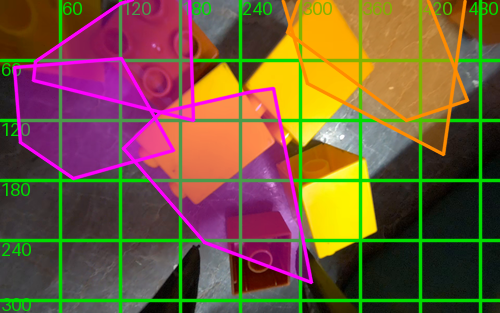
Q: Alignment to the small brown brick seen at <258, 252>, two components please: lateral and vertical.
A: Right by 0.6 centimeters, then up by 0.4 centimeters
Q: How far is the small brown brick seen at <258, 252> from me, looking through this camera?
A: 9.2 centimeters
